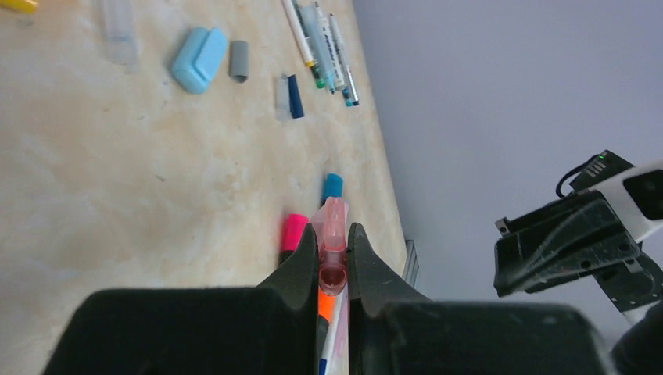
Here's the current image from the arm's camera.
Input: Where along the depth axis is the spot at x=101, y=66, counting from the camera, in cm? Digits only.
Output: 16.0
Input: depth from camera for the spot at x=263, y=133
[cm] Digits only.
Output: 28.3
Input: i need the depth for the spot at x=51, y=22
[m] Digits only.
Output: 0.143
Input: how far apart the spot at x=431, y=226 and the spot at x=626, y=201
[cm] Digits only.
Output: 48.9
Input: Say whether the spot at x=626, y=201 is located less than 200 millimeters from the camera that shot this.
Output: No.
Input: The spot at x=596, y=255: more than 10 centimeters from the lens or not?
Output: Yes.
